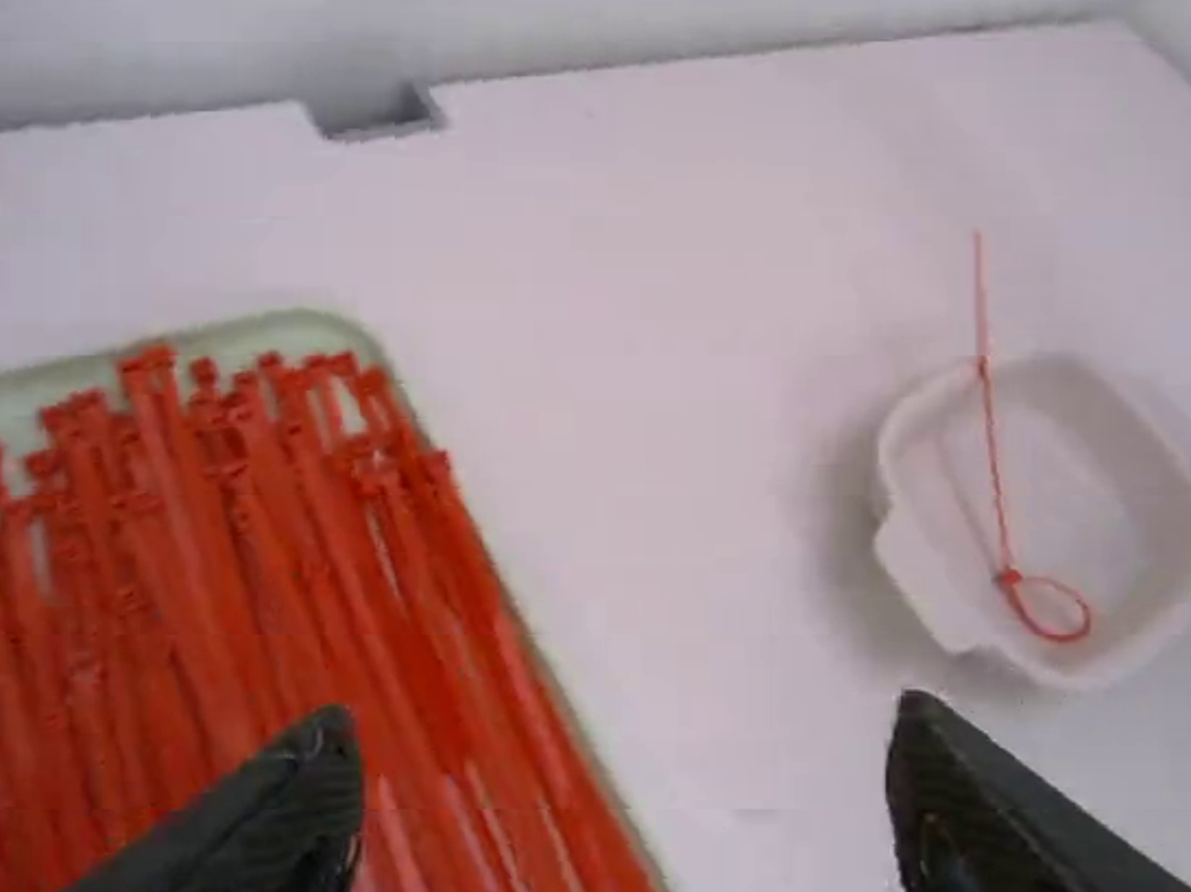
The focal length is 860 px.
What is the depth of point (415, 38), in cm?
44.3
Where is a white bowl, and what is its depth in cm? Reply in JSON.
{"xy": [1111, 517], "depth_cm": 44.6}
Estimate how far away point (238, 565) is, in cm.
28.2
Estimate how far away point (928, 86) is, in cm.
63.5
